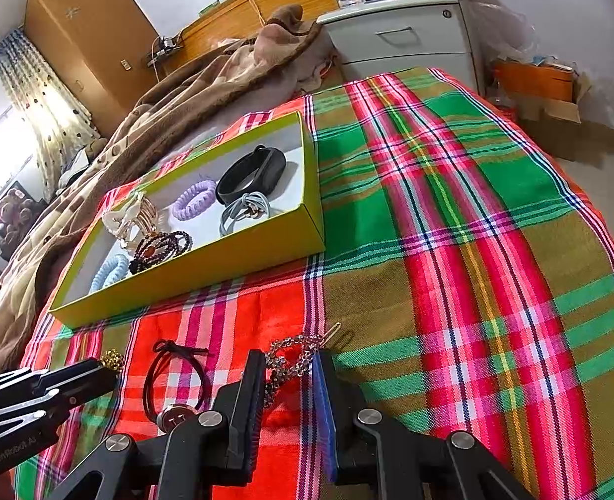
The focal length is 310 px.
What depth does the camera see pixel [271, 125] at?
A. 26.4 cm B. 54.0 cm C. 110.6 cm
A. 26.4 cm
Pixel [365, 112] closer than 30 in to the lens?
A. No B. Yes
B. Yes
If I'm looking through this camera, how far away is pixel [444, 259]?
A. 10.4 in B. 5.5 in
B. 5.5 in
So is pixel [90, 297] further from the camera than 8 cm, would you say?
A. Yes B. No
A. Yes
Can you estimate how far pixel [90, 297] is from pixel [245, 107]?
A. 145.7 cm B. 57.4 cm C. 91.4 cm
B. 57.4 cm
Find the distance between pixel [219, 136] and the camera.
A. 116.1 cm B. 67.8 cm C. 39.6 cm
C. 39.6 cm
